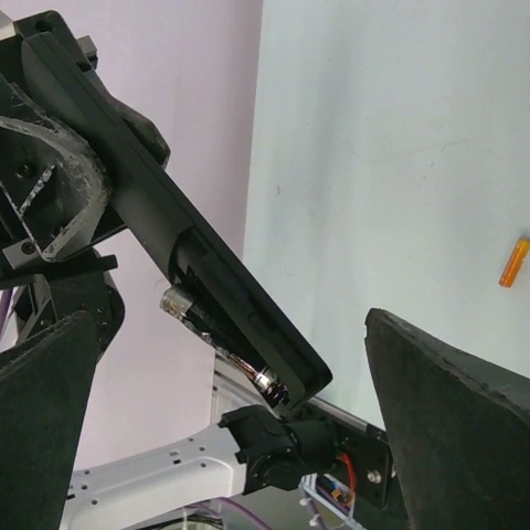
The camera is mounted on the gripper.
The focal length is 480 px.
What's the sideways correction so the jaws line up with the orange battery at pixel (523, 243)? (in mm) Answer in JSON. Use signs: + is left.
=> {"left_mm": -246}
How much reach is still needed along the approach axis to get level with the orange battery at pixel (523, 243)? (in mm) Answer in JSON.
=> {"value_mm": 187}
